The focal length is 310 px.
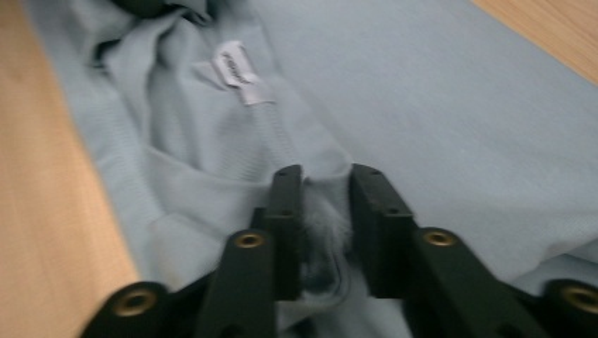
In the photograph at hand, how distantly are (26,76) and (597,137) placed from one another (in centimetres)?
29.4

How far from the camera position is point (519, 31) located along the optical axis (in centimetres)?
18.2

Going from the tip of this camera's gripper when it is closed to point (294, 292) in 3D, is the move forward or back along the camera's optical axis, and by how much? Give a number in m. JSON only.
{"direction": "back", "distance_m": 0.035}

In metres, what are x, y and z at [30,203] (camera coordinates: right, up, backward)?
(-0.121, -0.015, -0.138)

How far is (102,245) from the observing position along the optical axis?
12.9 centimetres

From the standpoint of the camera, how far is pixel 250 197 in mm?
112

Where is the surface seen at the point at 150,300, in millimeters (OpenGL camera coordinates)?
(-28, -25, -59)

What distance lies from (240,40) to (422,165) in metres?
0.117

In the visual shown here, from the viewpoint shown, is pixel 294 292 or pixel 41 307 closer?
pixel 294 292

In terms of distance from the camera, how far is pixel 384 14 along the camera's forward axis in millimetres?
188

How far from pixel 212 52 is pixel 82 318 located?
0.134 m

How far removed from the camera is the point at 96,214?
0.135 m

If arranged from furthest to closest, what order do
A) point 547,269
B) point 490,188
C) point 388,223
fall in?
1. point 490,188
2. point 547,269
3. point 388,223

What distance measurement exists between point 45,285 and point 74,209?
3.2 cm

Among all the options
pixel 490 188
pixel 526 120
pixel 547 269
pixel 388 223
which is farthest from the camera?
pixel 526 120

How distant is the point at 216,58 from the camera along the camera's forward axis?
15.7 centimetres

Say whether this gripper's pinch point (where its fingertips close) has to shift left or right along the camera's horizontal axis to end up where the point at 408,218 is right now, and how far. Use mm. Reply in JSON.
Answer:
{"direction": "right", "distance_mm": 18}

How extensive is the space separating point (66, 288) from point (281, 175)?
0.329 ft

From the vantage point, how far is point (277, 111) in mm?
140

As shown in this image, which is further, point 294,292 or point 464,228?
point 464,228

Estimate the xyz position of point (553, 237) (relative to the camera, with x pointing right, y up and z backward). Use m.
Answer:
(0.091, -0.024, -0.108)

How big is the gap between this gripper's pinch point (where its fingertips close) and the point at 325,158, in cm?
1.6

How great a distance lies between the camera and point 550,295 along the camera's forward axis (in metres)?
0.058

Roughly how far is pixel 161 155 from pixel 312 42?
10.9 cm

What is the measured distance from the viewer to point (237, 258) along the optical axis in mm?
64

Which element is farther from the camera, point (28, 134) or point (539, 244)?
point (28, 134)

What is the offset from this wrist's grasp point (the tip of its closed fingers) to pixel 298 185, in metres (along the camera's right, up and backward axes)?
(-0.009, 0.004, 0.019)
